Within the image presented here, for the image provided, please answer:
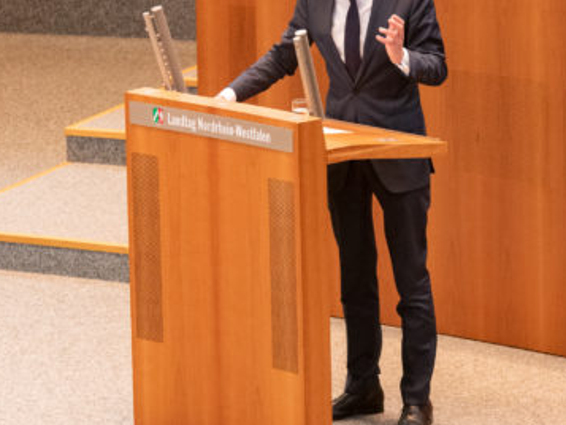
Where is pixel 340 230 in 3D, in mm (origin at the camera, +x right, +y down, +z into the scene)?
(152, 49, 10578)

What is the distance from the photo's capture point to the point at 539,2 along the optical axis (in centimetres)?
1154

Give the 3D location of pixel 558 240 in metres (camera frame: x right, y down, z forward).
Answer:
(0.82, 0.08, 11.84)

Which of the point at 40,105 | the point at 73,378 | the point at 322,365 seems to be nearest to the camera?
the point at 322,365

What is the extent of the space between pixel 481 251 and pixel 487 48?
2.30 ft

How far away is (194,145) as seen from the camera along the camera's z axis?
32.6ft

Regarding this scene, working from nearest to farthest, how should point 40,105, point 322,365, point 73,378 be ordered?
point 322,365
point 73,378
point 40,105

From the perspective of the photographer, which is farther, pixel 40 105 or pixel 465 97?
pixel 40 105

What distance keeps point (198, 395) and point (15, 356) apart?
1901mm

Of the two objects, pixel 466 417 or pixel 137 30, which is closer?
pixel 466 417

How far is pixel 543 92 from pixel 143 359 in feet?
5.99

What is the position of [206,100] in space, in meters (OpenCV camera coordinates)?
(-0.19, -0.28, 9.87)

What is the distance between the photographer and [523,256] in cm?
1200

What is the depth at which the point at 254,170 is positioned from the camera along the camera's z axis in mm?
9704

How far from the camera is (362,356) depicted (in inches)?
427

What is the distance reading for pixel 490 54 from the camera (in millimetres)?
11801

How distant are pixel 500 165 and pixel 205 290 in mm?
2074

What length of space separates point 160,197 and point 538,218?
6.69 feet

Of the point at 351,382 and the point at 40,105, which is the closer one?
the point at 351,382

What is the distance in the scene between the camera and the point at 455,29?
39.1ft

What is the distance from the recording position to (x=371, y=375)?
430 inches

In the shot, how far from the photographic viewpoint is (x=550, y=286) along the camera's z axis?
11939mm

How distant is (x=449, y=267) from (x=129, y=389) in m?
1.32
